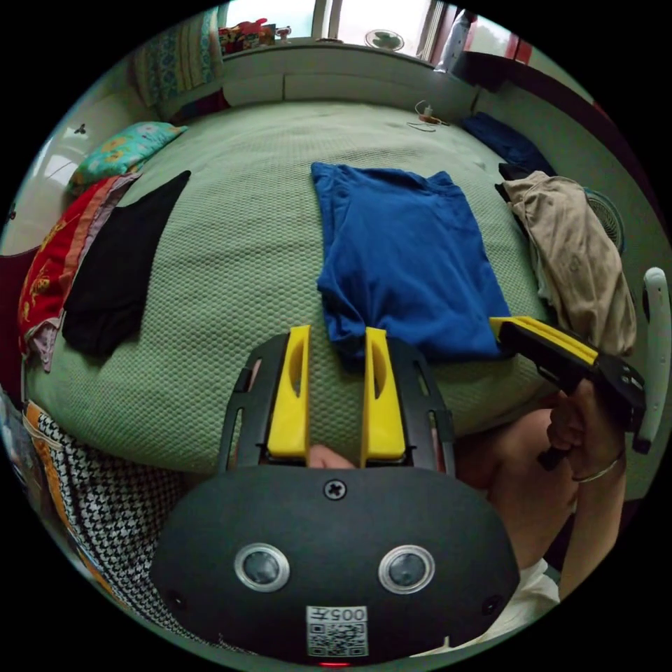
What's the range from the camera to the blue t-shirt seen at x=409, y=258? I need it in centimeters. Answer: 24.9 centimeters.
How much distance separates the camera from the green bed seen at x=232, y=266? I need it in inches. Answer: 9.6 inches.
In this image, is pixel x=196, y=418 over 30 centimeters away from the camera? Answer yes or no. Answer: No.
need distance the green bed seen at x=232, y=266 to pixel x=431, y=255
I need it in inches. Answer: 11.5 inches.
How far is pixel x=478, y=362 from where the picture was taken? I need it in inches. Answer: 9.2 inches.
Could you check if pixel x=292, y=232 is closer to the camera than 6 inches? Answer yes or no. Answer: No.
